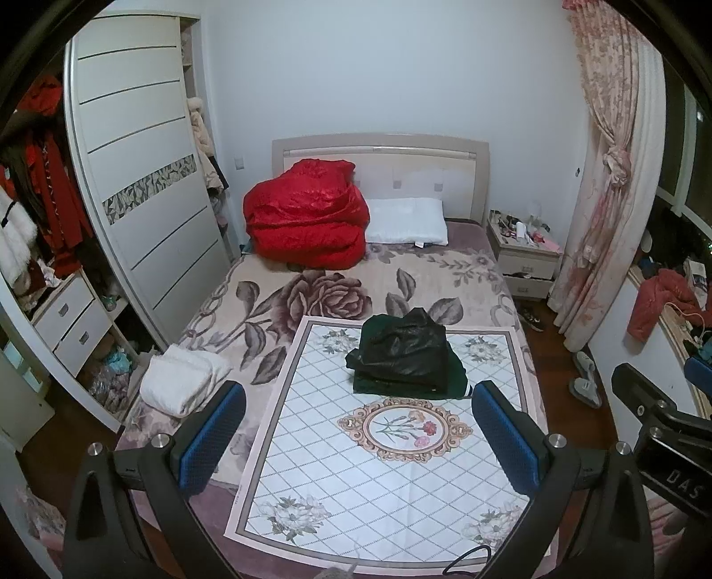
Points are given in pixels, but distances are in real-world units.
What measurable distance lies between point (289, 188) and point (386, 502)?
4.477ft

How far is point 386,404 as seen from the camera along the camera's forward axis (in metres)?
0.79

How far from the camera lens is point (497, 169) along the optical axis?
149.8cm

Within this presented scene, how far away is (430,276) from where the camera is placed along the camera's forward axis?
1.27 m

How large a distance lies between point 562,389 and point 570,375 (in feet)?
0.46

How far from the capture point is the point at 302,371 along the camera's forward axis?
0.90 m

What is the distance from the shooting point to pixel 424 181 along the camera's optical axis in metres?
1.61

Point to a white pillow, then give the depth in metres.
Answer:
(406, 220), 1.507 metres

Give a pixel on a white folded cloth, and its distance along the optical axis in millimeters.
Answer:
(180, 378), 780 millimeters

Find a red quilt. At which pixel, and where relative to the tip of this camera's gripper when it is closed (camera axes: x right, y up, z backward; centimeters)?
(307, 222), offset (-24.1, 40.4, -110.2)

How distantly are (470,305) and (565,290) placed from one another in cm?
97.2

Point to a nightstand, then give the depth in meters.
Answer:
(524, 258), 1.514 meters

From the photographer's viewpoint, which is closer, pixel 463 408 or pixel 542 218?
pixel 463 408

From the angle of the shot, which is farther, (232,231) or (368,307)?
(232,231)

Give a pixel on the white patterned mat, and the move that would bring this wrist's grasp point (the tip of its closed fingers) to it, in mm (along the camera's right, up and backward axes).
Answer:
(369, 481), offset (28, -441, -480)

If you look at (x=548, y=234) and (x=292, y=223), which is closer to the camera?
(x=292, y=223)

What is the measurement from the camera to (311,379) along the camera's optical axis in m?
0.87

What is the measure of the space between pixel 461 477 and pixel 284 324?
852 mm

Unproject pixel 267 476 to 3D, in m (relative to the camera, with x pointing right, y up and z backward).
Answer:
(-0.253, -0.487, -0.617)

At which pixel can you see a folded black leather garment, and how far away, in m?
[402,352], 0.809 m

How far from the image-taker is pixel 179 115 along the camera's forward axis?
3.952 feet

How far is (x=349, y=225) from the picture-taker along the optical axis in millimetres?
1319

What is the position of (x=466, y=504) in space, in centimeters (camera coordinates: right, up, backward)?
(28.3, -53.4, -52.8)
